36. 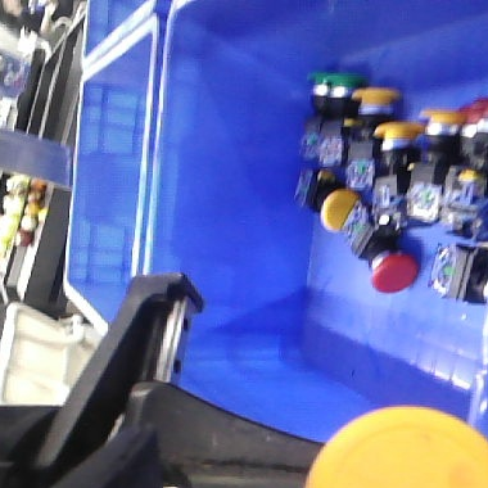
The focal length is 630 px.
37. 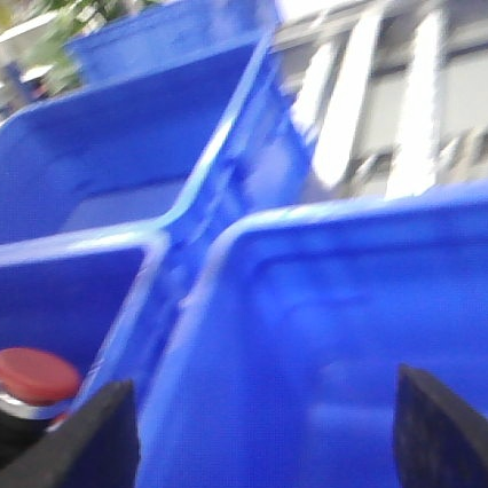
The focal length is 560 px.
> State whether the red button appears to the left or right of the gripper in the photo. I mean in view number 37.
left
